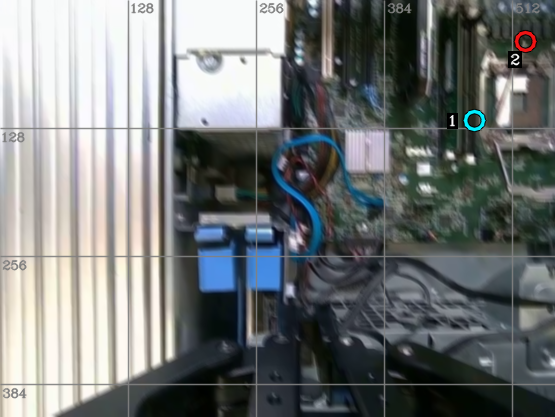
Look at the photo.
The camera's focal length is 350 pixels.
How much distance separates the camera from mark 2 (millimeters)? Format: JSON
{"estimate_mm": 332}
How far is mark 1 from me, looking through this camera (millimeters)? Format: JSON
{"estimate_mm": 329}
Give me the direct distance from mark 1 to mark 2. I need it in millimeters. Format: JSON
{"estimate_mm": 94}
